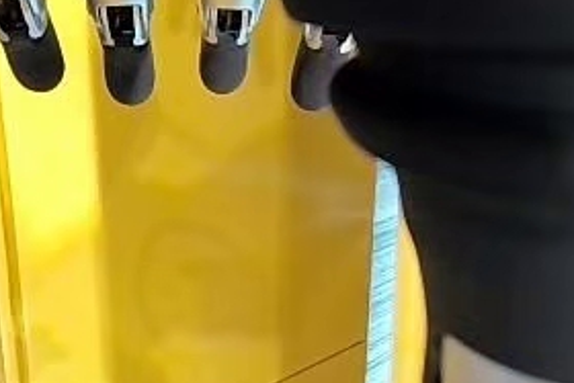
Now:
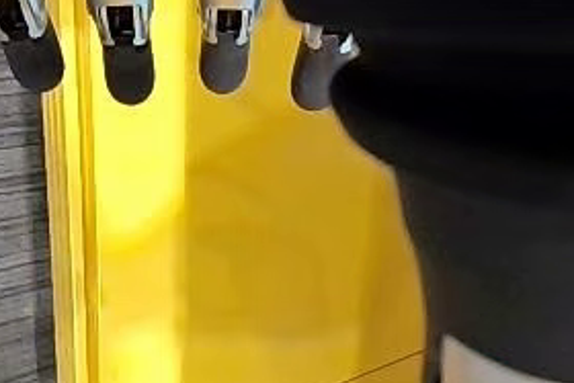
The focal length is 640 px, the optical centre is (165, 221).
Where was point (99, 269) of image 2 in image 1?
[24, 290]
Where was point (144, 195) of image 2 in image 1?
[62, 218]
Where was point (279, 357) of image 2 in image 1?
[206, 363]
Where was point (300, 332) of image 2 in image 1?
[224, 339]
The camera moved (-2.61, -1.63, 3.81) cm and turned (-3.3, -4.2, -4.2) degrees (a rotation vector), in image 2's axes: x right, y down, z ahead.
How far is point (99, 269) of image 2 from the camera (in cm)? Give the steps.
Same point in image 1: (24, 290)
Lens distortion: small
Corrected for the turn = (24, 290) rotated by (3.3, 4.2, 4.2) degrees = (70, 244)
Disparity in x = 70 - 99 = -29 px
Pixels from centre = 70 - 165 = -95 px
Depth = (focal length * move right - pixels from centre * move ahead) / disparity = (640 * (-2.61) - (-95) * 3.81) / (-29) = (-1670.4 - (-361.95)) / (-29) = -1308.45 / (-29) = 45.1 cm
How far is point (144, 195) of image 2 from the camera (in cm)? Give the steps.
Same point in image 1: (62, 218)
Lens distortion: small
Corrected for the turn = (62, 218) rotated by (3.3, 4.2, 4.2) degrees = (111, 176)
Disparity in x = 111 - 144 = -33 px
Pixels from centre = 111 - 165 = -54 px
Depth = (focal length * move right - pixels from centre * move ahead) / disparity = (640 * (-2.61) - (-54) * 3.81) / (-33) = (-1670.4 - (-205.74)) / (-33) = -1464.66 / (-33) = 44.4 cm
